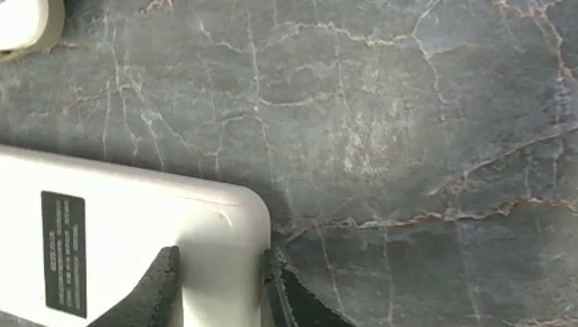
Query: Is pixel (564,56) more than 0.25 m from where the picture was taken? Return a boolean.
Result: False
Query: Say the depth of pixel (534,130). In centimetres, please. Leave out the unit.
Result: 12.1
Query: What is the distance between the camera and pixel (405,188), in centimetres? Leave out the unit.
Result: 13.3
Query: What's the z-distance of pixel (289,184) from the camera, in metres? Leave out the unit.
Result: 0.144
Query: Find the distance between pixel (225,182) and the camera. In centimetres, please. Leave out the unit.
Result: 15.1
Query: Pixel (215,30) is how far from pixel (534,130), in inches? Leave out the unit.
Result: 3.0
